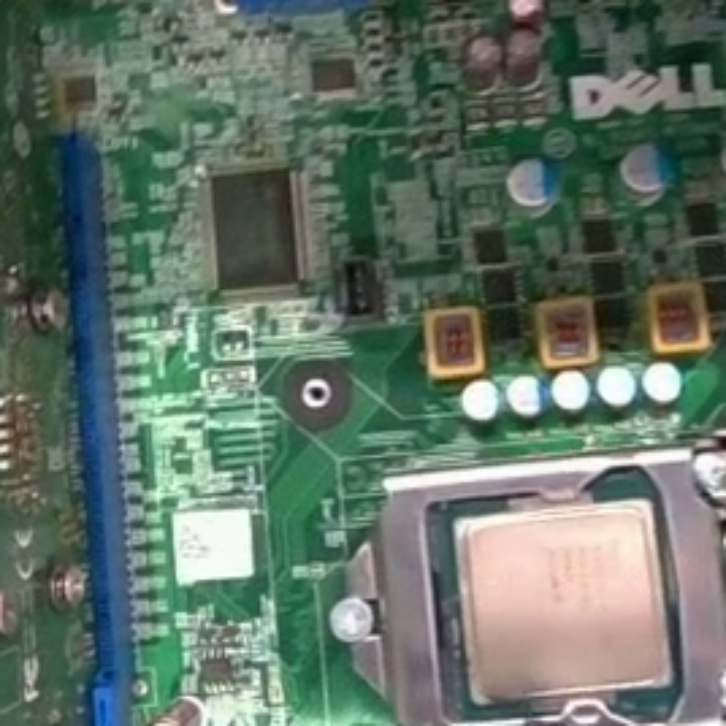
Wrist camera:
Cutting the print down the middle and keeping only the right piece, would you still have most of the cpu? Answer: yes
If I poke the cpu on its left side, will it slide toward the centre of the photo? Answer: no
